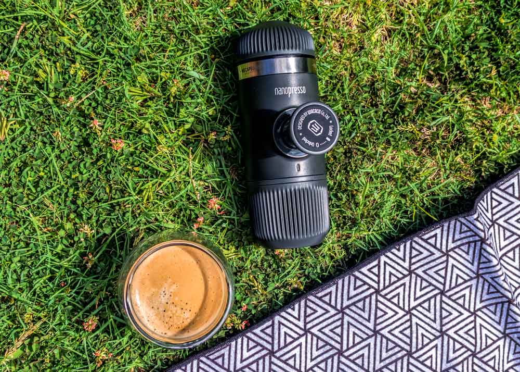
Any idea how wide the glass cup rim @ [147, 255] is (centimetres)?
8.0cm
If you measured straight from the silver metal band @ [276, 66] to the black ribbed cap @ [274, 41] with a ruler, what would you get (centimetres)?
1.9cm
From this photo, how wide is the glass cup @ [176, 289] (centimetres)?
8.7cm
